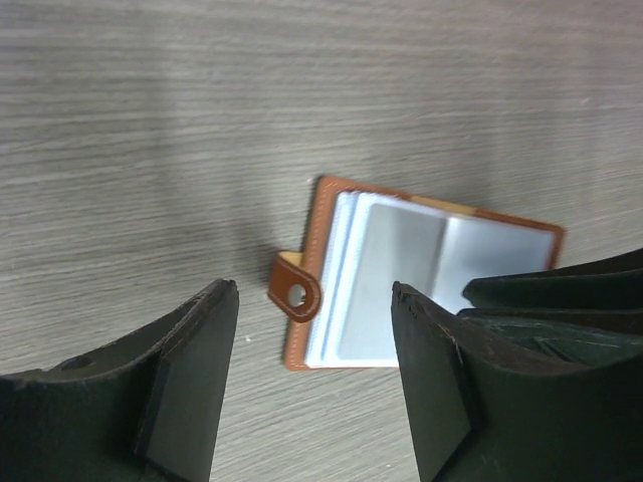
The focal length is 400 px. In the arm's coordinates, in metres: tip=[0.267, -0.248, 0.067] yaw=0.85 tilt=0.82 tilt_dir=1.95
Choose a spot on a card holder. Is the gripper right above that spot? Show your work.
Card holder: pixel (354, 215)
Spot straight below the gripper: (284, 274)
Error right in the image ≈ 0.043 m
Error up in the image ≈ 0.023 m
Image right, in the arm's axes = (cos(yaw), sin(yaw)) = (cos(0.85), sin(0.85)) = (0.660, 0.751)
Image up, in the arm's axes = (-sin(yaw), cos(yaw)) = (-0.751, 0.660)
Move = error right × image right + error up × image up = 0.043 × (0.660, 0.751) + 0.023 × (-0.751, 0.660) = (0.011, 0.047) m
Goal = tip + move = (0.267, -0.248) + (0.011, 0.047) = (0.278, -0.201) m
Length of the move = √(0.011² + 0.047²) = 0.048 m
Lined up (within 0.02 m)? 0.048 ≥ 0.02, so no
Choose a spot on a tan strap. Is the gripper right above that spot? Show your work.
Tan strap: pixel (293, 288)
Spot straight below the gripper: (284, 274)
Error right in the image ≈ 0.004 m
Error up in the image ≈ -0.006 m
Image right, in the arm's axes = (cos(yaw), sin(yaw)) = (cos(0.85), sin(0.85)) = (0.660, 0.751)
Image up, in the arm's axes = (-sin(yaw), cos(yaw)) = (-0.751, 0.660)
Move = error right × image right + error up × image up = 0.004 × (0.660, 0.751) + (-0.006) × (-0.751, 0.660) = (0.007, -0.001) m
Goal = tip + move = (0.267, -0.248) + (0.007, -0.001) = (0.274, -0.249) m
Length of the move = √(0.007² + (-0.001)²) = 0.007 m
Lined up (within 0.02 m)? 0.007 < 0.02, so yes
